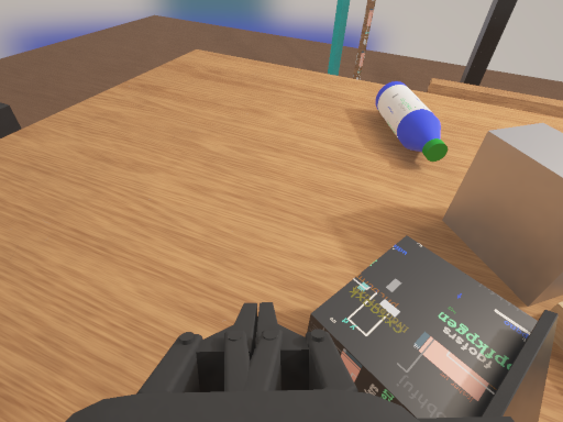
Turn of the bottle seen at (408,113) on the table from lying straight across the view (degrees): 85°
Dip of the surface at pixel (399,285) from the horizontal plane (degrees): 0°
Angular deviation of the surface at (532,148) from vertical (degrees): 90°
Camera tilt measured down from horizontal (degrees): 42°
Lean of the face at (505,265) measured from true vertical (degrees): 0°
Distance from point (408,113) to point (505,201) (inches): 9 in
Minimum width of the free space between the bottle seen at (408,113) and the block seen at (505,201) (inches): 4 in
